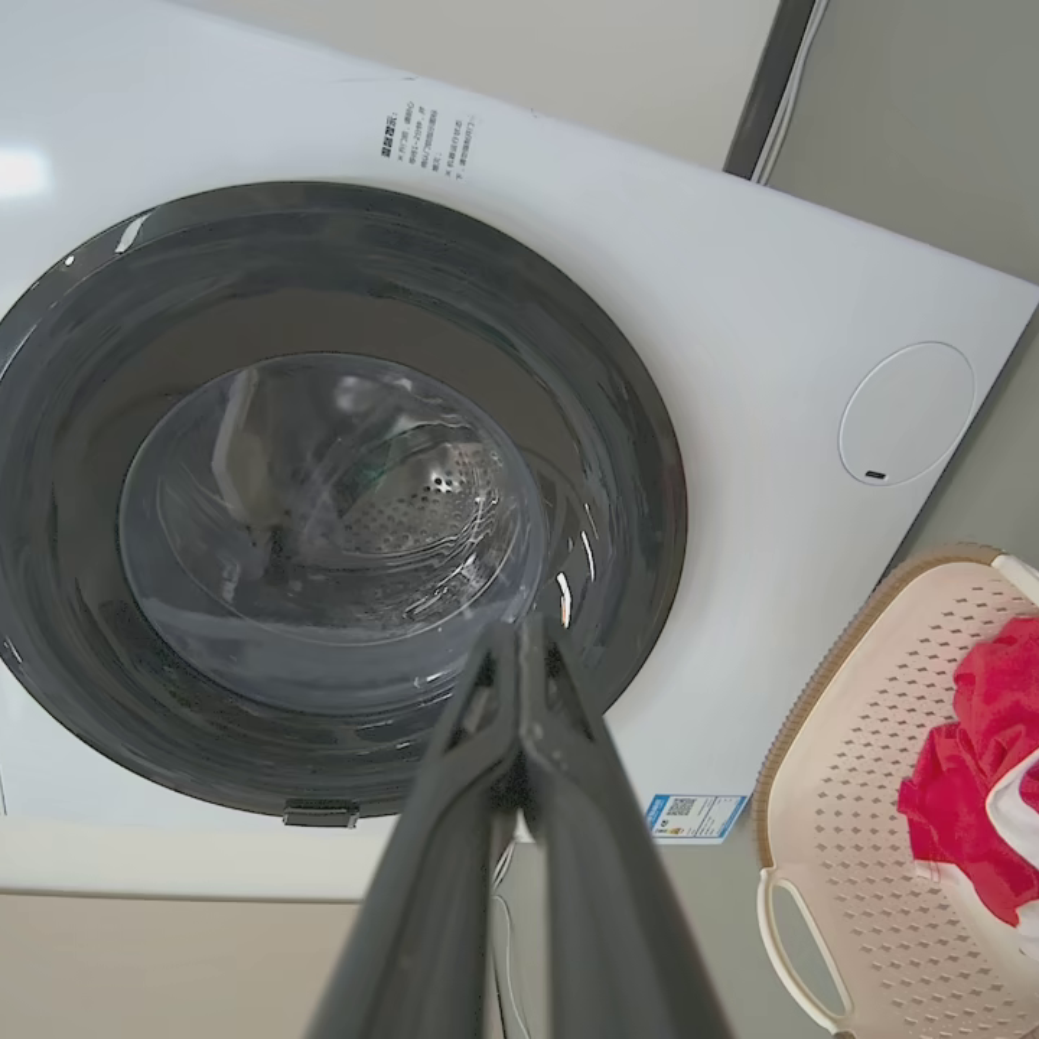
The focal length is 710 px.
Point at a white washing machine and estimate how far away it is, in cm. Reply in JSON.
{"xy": [286, 365], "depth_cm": 48.1}
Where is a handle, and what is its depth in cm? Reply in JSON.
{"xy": [774, 882], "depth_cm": 53.2}
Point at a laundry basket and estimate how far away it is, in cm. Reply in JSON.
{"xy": [934, 971], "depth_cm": 48.7}
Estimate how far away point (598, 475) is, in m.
0.519
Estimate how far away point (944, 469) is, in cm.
60.9
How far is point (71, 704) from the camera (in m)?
0.544
